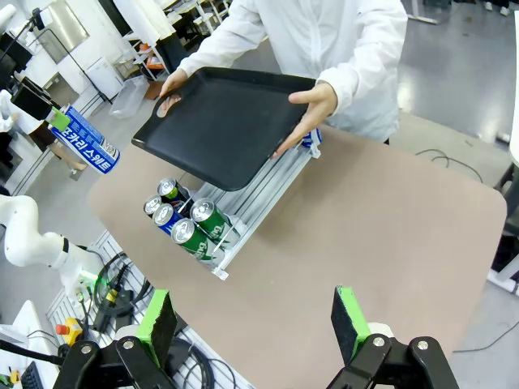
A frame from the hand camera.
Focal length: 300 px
**How far should the jaws open to grab the can at x=188, y=235?
[A] 4.6 cm [B] 8.4 cm**
A

**Which of these is closer to the viewer: the tray or the can at x=188, y=235?
[A] the can [B] the tray**
A

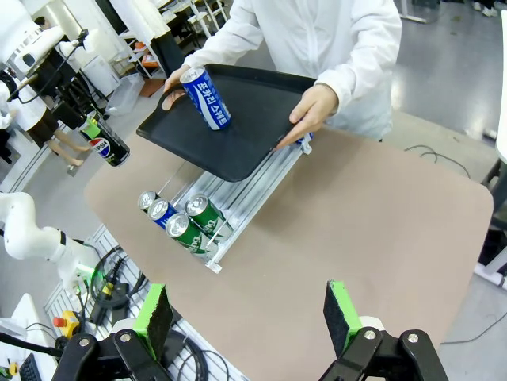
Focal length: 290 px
**Which of these is closer to the viewer: the tray at x=261, y=98 or the can at x=200, y=87?
[A] the tray [B] the can**
B

